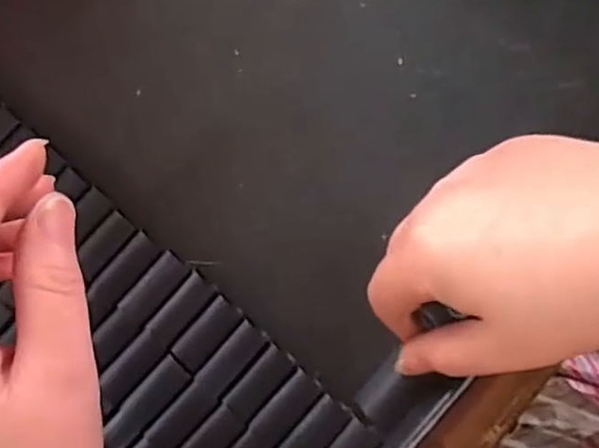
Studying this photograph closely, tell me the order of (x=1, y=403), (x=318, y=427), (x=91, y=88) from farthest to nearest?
(x=91, y=88)
(x=318, y=427)
(x=1, y=403)

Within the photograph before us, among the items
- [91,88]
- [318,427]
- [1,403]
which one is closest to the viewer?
[1,403]

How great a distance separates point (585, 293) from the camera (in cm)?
19.1

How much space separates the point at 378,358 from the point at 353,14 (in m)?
0.157

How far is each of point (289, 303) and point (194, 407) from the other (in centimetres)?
5.9

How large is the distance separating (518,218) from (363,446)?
121mm

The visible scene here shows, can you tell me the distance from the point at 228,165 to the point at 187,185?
0.021 m

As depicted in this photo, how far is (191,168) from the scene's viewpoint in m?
0.297

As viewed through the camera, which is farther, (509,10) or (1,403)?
(509,10)

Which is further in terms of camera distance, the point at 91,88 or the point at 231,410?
the point at 91,88

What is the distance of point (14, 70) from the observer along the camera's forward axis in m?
0.300

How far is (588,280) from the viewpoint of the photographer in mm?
190

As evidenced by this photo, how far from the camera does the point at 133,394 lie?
10.88 inches

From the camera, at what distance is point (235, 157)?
11.71 inches

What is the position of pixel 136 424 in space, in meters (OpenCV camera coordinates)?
(-0.069, 0.084, 0.275)

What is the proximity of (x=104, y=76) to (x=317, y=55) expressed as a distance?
0.101 metres

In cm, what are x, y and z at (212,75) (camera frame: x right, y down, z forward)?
(-4.1, -7.0, 30.4)

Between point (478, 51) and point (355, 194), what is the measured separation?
0.278ft

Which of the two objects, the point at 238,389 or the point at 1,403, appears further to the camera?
the point at 238,389

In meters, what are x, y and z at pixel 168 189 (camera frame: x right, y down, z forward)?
(-0.059, -0.016, 0.295)

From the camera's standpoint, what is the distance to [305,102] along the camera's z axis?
301mm

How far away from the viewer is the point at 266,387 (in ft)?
0.898

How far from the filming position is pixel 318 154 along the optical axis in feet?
0.975
